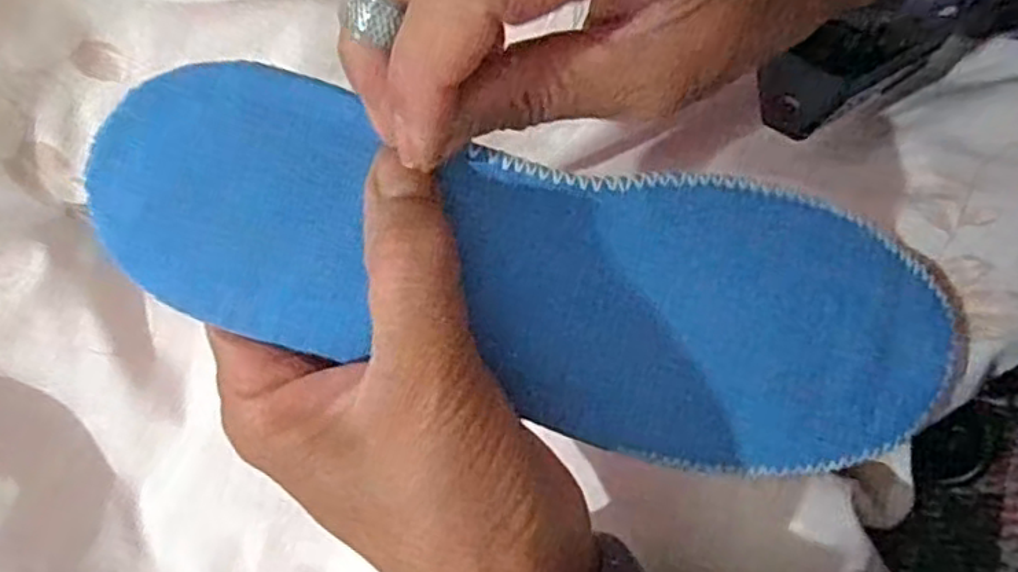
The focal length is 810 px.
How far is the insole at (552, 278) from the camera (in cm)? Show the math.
Opposite edges: (88, 168), (955, 378)
Real span ≈ 23.6 cm
Span in the image = √((955 - 88)² + (378 - 168)²) = 892 px
Depth = focal length × real span / span in the image = 810 × 23.6 / 892 = 21.4 cm
